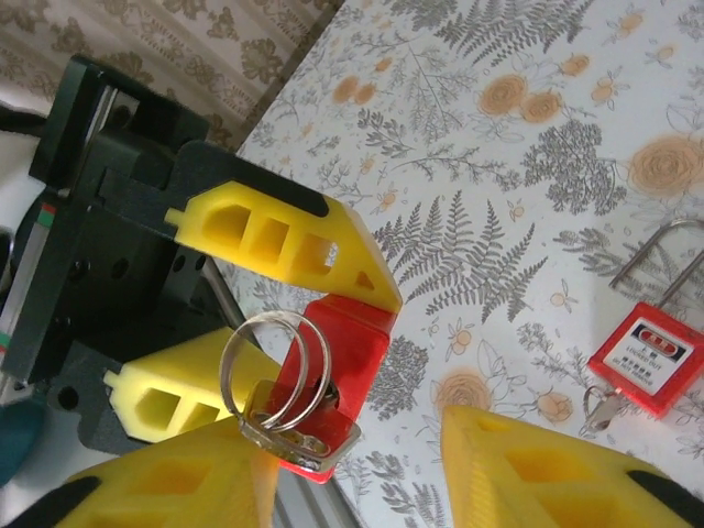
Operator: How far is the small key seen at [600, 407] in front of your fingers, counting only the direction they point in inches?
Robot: 4.1
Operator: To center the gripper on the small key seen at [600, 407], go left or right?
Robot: right
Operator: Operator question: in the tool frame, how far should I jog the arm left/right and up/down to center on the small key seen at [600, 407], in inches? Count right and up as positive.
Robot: [5.1, -3.7]
